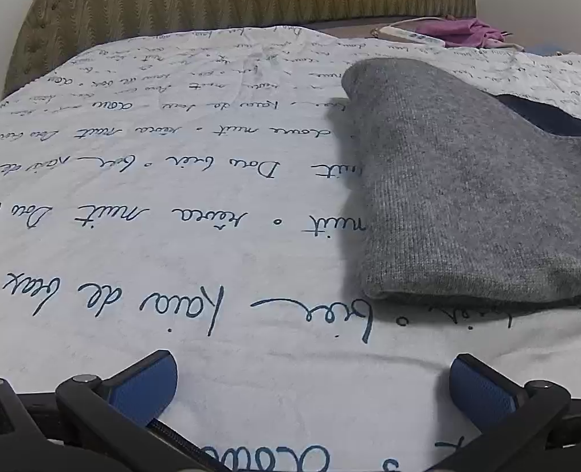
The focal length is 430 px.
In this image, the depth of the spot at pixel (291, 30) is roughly 713 mm.
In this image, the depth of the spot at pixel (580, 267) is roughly 147 mm.
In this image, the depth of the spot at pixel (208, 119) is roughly 365 mm.
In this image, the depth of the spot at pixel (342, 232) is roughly 215 mm.
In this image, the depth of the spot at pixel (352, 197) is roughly 245 mm.
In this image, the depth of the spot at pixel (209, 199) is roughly 245 mm.
